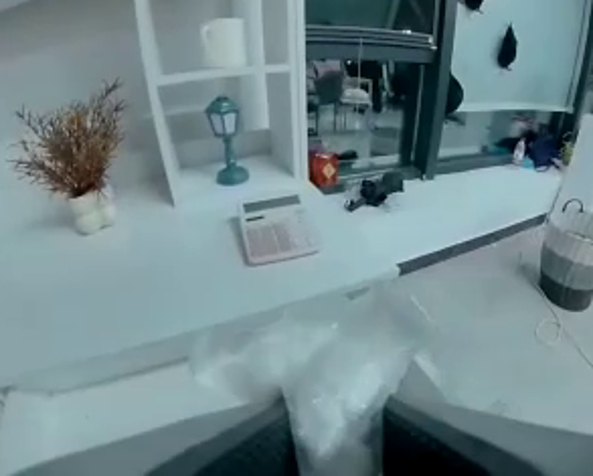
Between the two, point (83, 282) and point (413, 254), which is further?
point (413, 254)

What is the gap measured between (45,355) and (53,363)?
23mm

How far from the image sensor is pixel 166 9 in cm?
65.8

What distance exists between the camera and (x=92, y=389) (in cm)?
40.6

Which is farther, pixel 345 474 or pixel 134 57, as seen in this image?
pixel 134 57

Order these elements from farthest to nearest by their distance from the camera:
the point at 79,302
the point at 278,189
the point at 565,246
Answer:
the point at 565,246 → the point at 278,189 → the point at 79,302

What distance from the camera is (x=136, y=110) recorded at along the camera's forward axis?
2.397ft

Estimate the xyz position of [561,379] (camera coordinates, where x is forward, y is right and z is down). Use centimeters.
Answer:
(90.0, 105.9, 56.3)

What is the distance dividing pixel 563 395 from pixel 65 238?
1.641 meters

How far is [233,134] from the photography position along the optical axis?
0.634 m

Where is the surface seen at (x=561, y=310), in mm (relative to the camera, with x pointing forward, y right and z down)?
(1195, 1325, 355)

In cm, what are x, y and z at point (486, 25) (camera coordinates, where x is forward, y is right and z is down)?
(131.9, 101.9, -119.0)

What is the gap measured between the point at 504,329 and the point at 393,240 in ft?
2.159

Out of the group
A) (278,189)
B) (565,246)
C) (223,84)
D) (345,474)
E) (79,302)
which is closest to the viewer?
(345,474)

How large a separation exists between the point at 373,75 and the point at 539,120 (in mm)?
1598

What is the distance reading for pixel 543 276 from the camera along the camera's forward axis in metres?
1.308

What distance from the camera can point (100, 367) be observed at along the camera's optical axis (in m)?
0.386

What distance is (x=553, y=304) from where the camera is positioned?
1.234 metres

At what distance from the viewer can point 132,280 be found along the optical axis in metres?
0.434

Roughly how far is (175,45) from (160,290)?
26.46 inches

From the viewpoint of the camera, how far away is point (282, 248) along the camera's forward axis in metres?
0.455

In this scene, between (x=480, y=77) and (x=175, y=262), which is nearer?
(x=175, y=262)

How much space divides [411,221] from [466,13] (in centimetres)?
114.9
